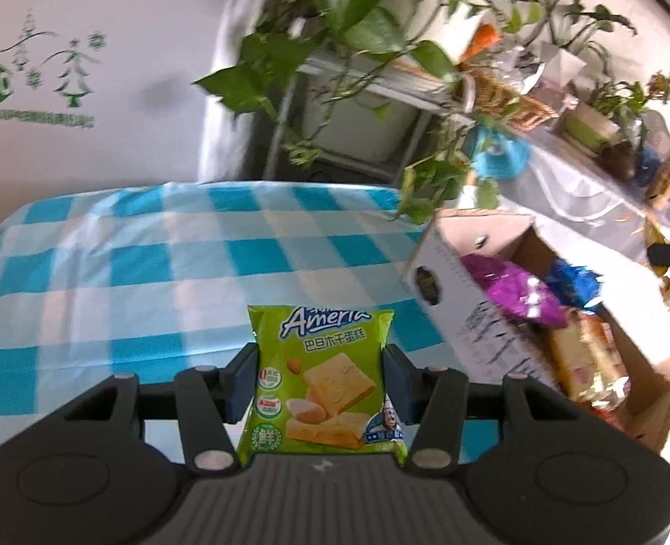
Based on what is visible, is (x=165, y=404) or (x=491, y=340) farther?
(x=491, y=340)

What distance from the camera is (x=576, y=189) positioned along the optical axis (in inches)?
20.63

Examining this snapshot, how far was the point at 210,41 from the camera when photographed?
0.995 ft

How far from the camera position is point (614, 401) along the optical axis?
0.228 m

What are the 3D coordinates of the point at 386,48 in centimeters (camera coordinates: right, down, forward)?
(5.1, -21.3, 30.4)

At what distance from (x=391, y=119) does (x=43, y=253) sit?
591 mm

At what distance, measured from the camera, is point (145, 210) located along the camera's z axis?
0.354 meters

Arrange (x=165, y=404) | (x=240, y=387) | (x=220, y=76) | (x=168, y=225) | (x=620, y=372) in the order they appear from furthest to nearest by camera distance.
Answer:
(x=168, y=225) > (x=220, y=76) > (x=620, y=372) > (x=240, y=387) > (x=165, y=404)

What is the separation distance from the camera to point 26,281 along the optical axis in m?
0.233

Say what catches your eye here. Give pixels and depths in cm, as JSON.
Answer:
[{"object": "blue packet", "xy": [573, 278], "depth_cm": 32.8}, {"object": "blue-checked tablecloth", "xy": [153, 273], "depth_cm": 28.9}, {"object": "green Ameria cake packet", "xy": [325, 377], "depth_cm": 13.7}, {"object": "open cardboard box", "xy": [456, 288], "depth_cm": 30.7}, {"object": "purple packet", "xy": [520, 296], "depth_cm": 28.5}, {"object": "white cabinet", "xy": [79, 55], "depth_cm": 29.4}]

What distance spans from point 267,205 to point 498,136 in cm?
34.9

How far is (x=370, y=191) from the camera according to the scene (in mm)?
536

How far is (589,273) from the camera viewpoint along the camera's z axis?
34.2 cm

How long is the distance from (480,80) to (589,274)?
0.342m

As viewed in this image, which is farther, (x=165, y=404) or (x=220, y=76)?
(x=220, y=76)

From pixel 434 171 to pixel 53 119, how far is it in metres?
0.503

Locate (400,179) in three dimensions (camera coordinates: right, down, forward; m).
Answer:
(0.125, -0.175, 0.681)

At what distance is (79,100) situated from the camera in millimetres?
332
